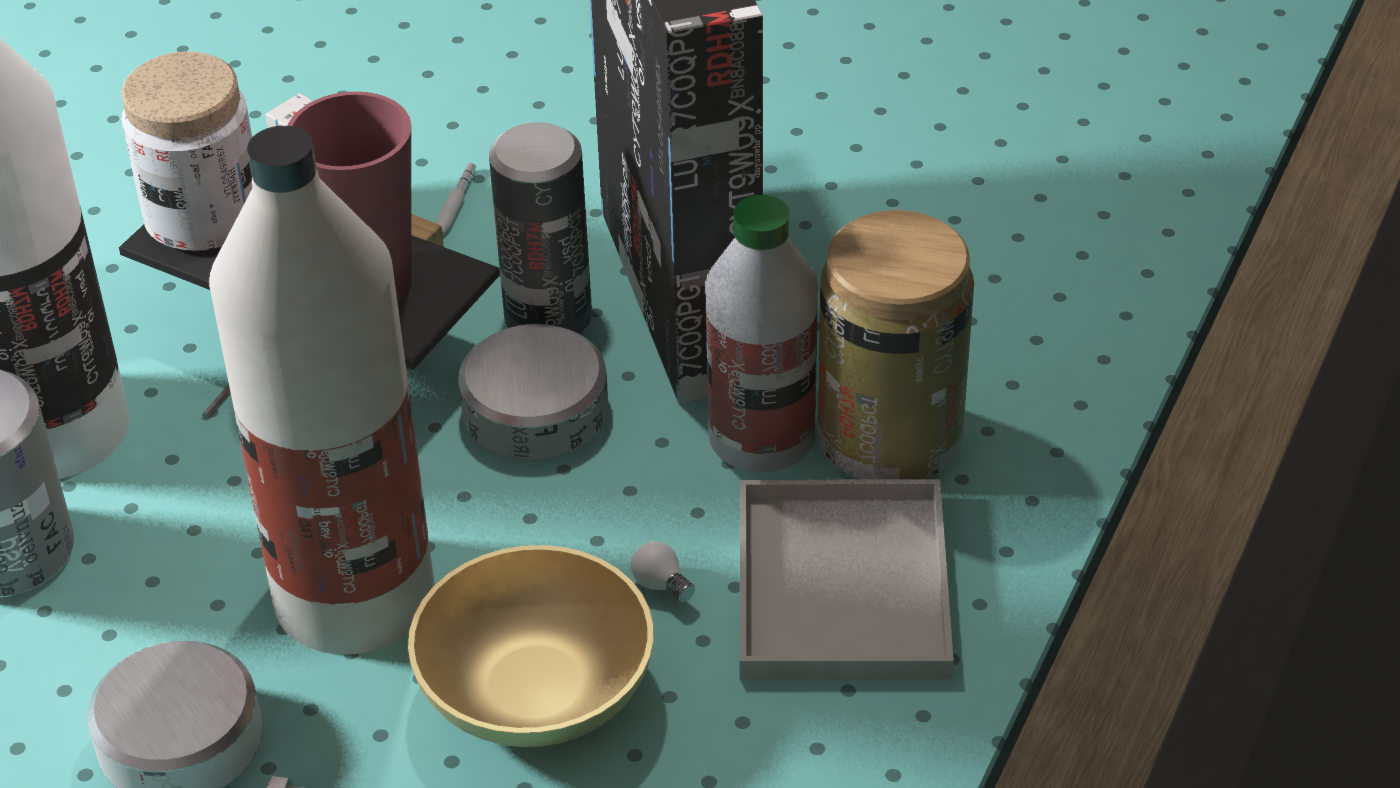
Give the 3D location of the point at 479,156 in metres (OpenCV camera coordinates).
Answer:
(-0.143, -0.154, 1.691)

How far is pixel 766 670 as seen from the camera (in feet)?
4.490

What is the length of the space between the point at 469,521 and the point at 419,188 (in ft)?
0.971

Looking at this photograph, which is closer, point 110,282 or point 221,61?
point 221,61

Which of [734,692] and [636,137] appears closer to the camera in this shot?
[734,692]

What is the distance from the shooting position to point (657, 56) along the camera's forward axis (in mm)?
1372

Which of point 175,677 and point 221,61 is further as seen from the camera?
point 221,61

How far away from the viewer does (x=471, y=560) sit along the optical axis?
138.3 centimetres

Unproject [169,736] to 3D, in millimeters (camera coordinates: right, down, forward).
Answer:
(-266, 172, 1309)

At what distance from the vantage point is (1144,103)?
1719 millimetres

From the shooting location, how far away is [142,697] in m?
1.327

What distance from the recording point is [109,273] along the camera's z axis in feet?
5.300

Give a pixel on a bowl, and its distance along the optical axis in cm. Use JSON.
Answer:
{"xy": [531, 645], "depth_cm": 138.8}

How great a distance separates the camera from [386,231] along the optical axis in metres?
1.451

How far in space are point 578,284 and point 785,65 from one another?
29.9 centimetres

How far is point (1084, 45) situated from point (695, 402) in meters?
0.430

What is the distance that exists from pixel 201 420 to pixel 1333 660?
86.8cm

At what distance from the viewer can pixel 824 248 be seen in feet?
5.316

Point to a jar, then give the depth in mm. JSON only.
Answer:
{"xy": [188, 148], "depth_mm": 1472}
